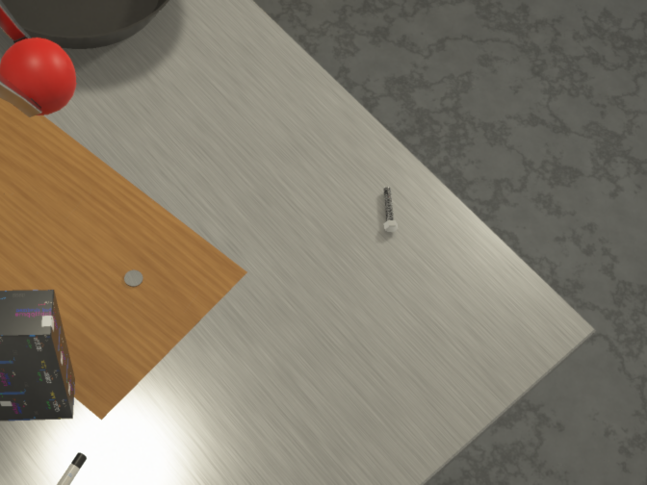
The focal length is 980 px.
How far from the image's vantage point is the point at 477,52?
91.41 inches

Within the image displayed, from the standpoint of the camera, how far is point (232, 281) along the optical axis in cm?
97.2

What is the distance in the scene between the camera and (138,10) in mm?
1128

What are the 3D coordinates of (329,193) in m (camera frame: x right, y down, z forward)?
(0.007, -0.051, 1.039)

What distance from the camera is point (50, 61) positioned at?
2.484ft

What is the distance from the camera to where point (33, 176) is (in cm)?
100.3

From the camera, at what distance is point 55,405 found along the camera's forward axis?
0.850 meters

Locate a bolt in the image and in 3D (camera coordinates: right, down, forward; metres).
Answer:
[390, 220], at (0.069, -0.022, 1.017)

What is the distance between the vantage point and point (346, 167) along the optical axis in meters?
1.059

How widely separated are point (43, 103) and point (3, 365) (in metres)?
0.207

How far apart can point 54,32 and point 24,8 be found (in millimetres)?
49

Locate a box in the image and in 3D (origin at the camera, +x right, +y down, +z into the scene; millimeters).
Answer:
(3,353), at (-244, 85, 749)

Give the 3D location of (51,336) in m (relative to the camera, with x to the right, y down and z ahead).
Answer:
(-0.202, 0.070, 0.730)

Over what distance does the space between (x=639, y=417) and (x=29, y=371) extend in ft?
4.649

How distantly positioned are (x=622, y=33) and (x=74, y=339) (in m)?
1.878

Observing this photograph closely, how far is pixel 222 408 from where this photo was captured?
0.905 metres

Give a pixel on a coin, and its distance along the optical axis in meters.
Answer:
(133, 278), 0.957 meters
